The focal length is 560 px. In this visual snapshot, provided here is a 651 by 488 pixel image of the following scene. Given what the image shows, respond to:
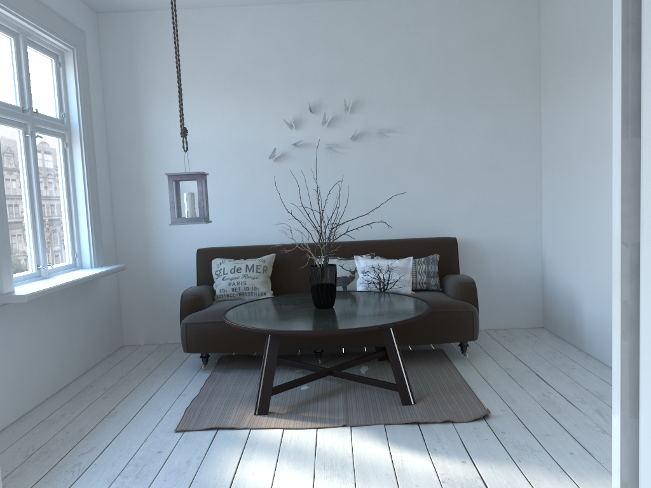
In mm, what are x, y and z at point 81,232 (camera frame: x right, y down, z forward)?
(-1827, -165, 4212)

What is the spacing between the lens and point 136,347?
15.9 ft

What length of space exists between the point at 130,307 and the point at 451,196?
115 inches

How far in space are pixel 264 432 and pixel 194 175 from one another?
1.57 m

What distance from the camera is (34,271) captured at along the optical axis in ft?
11.9

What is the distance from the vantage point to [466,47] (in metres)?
4.67

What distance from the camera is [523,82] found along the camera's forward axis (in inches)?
185

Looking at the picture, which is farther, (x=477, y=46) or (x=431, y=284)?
(x=477, y=46)

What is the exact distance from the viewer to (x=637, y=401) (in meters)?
1.12

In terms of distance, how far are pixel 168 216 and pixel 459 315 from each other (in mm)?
2564

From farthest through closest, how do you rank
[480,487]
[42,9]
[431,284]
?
[431,284]
[42,9]
[480,487]

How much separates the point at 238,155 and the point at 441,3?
2.10 metres

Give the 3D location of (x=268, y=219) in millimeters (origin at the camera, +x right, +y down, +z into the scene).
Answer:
(-486, -297, 4814)

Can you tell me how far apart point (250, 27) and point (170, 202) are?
2.02 metres

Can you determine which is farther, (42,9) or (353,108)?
(353,108)

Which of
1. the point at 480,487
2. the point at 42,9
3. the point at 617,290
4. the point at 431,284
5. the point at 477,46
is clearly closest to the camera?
the point at 617,290

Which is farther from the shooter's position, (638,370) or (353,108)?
(353,108)

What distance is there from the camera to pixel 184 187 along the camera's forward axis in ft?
11.3

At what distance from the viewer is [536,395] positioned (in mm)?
3258

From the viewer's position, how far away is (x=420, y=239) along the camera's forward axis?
462 centimetres

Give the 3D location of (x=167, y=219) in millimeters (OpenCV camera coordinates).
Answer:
(-1351, -298, 4821)

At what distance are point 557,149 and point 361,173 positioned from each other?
5.11ft

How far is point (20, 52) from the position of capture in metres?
3.56
